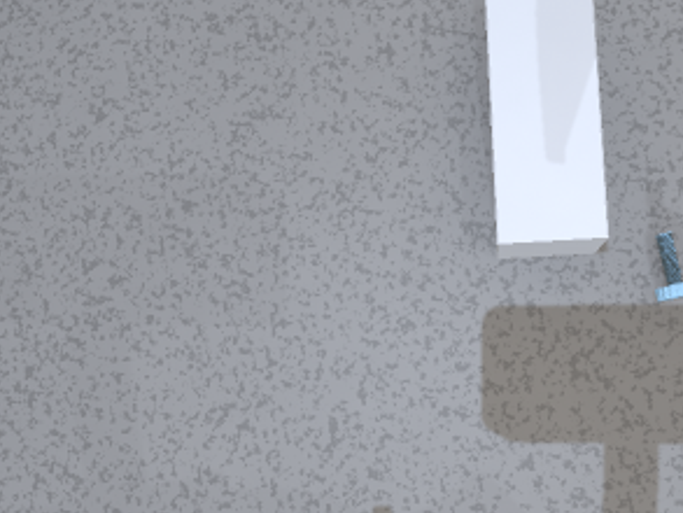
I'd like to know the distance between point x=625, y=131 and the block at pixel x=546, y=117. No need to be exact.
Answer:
Approximately 2 inches.
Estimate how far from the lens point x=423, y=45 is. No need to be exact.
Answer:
That's 9 inches.
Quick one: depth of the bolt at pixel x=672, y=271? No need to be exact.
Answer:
7 inches from the camera.
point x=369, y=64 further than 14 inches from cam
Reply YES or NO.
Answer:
NO
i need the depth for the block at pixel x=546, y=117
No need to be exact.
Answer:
Close to 7 inches.
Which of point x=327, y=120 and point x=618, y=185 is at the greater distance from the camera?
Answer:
Point x=327, y=120 is further away.
